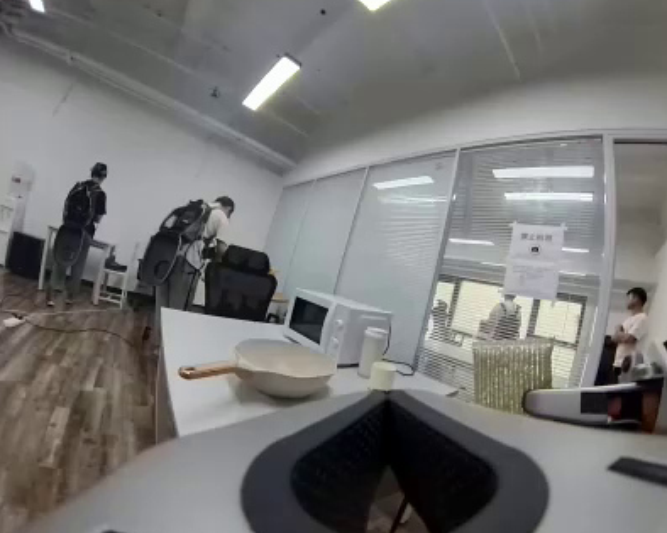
Of pixel (424, 32) and the pan near (286, 368), the camera is farther from pixel (424, 32).
In the real scene, the pan near (286, 368) and pixel (298, 349) are separated by 0.08 m, point to point.
Pixel (557, 359) is at a depth of 1.02 m.
Looking through the camera, pixel (166, 205) is about 3.56 m away.
